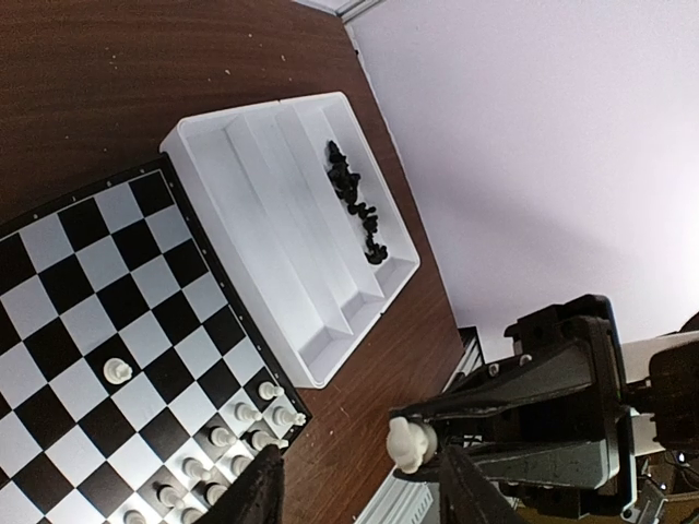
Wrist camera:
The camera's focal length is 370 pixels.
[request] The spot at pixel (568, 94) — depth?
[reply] about 499 mm
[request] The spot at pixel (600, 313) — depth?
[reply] about 141 mm
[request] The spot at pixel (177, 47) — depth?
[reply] about 305 mm
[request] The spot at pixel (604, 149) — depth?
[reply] about 498 mm
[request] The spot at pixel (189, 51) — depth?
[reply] about 318 mm
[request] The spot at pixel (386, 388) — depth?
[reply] about 475 mm
